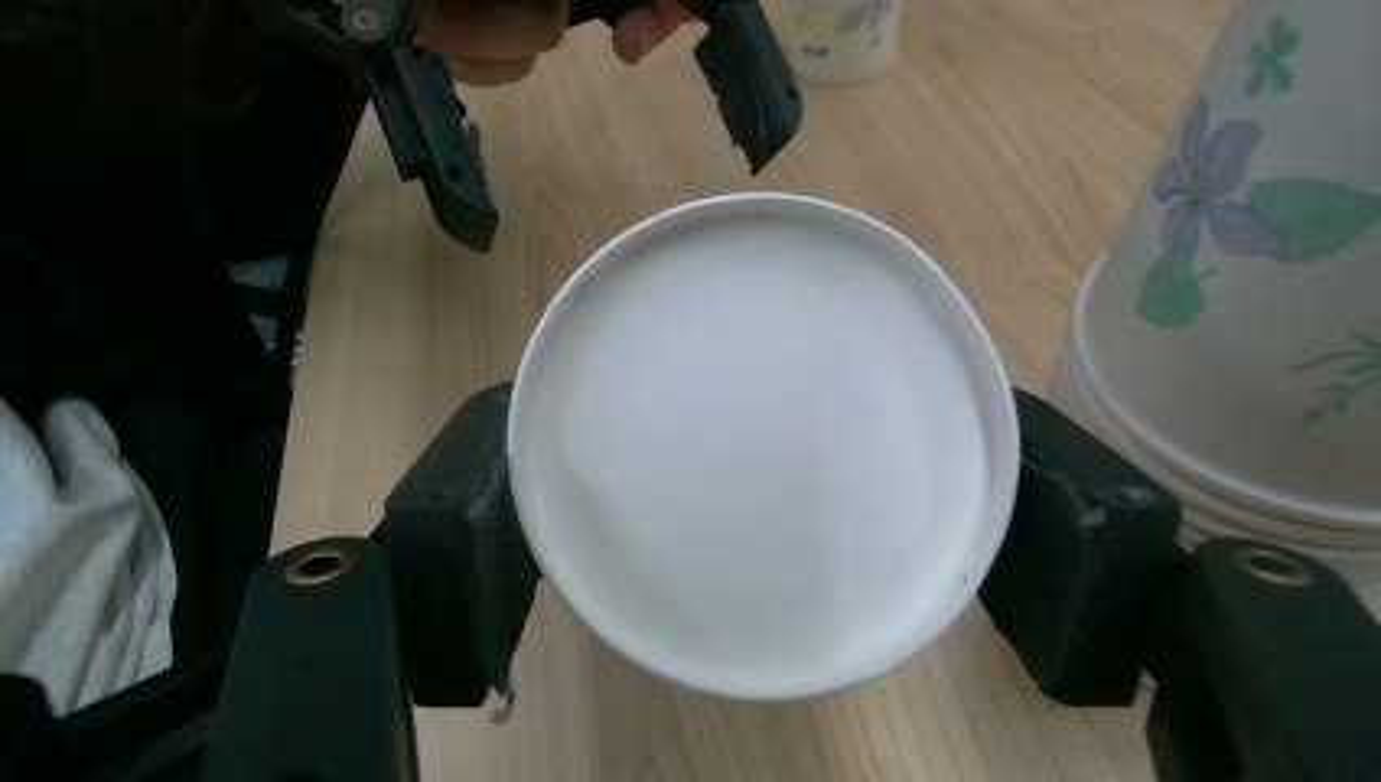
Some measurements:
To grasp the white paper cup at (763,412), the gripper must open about 5.3 centimetres.
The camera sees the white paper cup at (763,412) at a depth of 7.8 centimetres.
